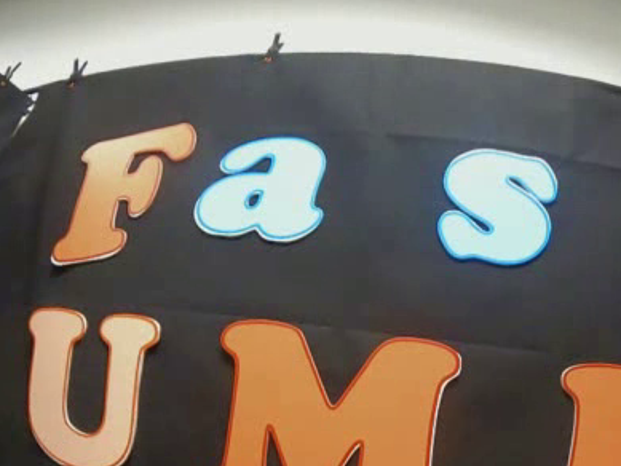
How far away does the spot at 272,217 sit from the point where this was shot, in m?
about 0.841 m
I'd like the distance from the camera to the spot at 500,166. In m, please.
about 0.821 m
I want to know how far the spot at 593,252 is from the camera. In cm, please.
about 72.9 cm
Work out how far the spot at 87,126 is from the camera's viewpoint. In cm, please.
about 102.8 cm
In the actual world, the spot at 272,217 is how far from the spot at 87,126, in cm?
about 52.7 cm
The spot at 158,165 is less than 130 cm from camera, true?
yes
